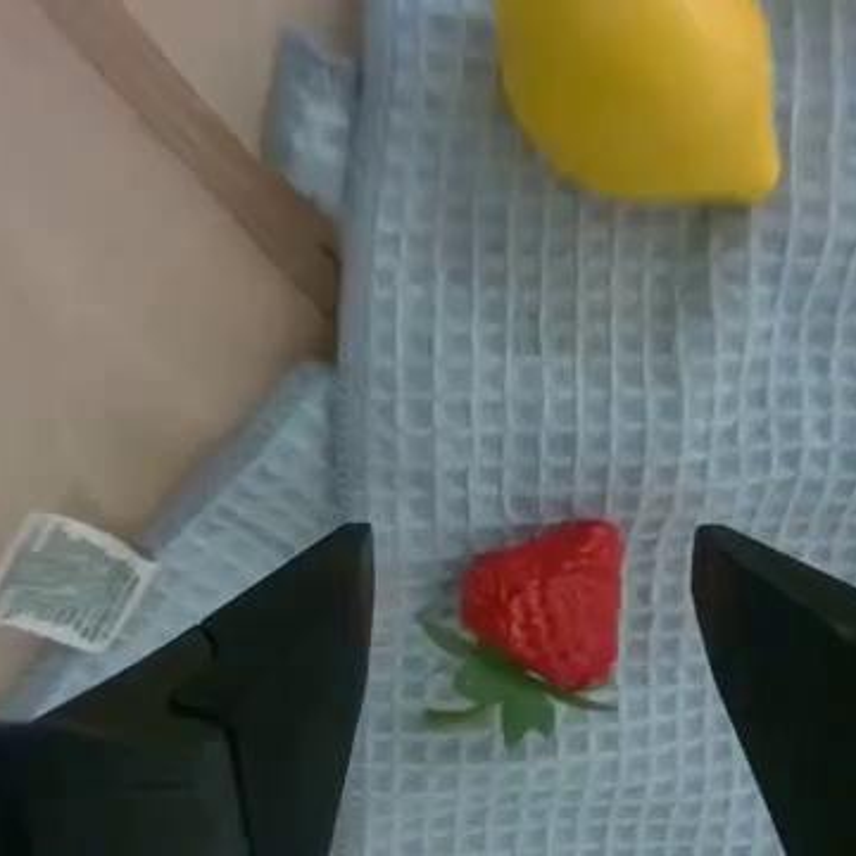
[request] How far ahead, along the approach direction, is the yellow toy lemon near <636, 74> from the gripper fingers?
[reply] 0.059 m.
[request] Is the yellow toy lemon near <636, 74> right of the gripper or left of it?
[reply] Right.
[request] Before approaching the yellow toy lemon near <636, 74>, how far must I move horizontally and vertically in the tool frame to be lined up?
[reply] 0.018 m right, 0.066 m up.
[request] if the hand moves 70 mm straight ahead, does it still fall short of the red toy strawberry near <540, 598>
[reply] No.
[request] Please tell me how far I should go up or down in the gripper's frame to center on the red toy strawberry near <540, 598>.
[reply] 0.037 m down.
